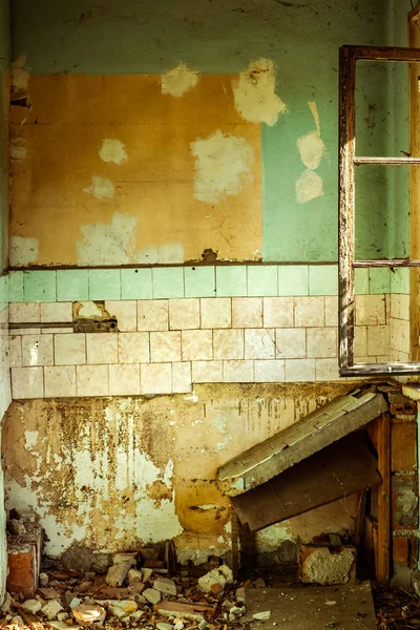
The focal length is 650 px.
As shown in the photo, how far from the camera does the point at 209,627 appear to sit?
135 inches

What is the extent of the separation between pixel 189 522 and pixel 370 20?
3.36m

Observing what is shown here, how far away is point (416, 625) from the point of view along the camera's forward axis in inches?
134

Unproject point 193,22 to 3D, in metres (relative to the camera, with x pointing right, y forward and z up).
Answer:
(-0.10, 4.00, 1.79)

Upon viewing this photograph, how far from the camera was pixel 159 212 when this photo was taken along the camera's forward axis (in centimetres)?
405

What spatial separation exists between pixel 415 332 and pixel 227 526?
5.53ft

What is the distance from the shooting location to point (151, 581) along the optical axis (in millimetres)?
3875

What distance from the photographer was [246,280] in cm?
409

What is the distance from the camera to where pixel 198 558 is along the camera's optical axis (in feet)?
13.6

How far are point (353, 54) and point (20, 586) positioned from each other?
3337mm

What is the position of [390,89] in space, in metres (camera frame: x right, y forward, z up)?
(1.12, 4.08, 1.41)

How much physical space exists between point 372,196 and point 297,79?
87 centimetres

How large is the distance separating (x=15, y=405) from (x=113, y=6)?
2516 mm

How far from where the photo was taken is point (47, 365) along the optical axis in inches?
159

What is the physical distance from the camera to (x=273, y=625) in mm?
3414

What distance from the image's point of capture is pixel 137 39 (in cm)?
399

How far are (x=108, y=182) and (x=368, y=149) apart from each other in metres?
1.64

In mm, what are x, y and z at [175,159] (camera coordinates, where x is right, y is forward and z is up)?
(-211, 4043, 964)
